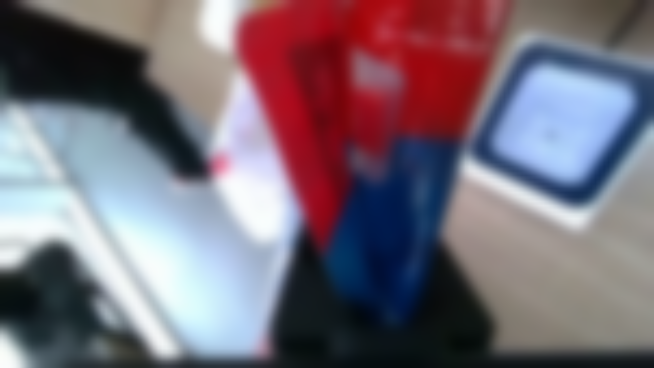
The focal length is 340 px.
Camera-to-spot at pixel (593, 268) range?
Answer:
0.24 m.
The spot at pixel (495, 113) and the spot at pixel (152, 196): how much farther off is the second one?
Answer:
1.54 m.
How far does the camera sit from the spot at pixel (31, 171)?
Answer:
2.13 m.
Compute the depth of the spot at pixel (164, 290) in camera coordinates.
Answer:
1.71 m.
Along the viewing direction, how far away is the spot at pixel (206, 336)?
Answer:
1.54 m.
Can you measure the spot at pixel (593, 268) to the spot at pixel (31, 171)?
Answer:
2.82 m.
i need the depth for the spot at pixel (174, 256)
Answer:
1.69 m.
